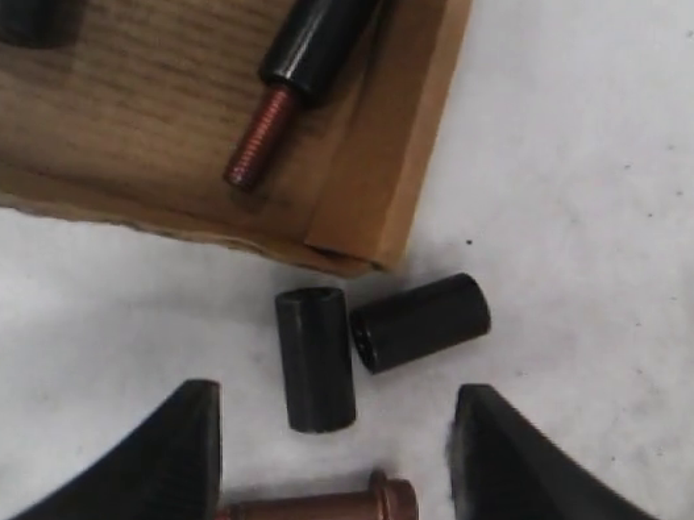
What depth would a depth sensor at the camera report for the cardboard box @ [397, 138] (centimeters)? 14.3
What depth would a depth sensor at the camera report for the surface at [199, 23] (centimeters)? 16.0
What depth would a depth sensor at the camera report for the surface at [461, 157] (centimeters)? 18.4
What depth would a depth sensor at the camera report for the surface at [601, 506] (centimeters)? 7.9
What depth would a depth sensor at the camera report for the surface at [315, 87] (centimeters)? 15.5
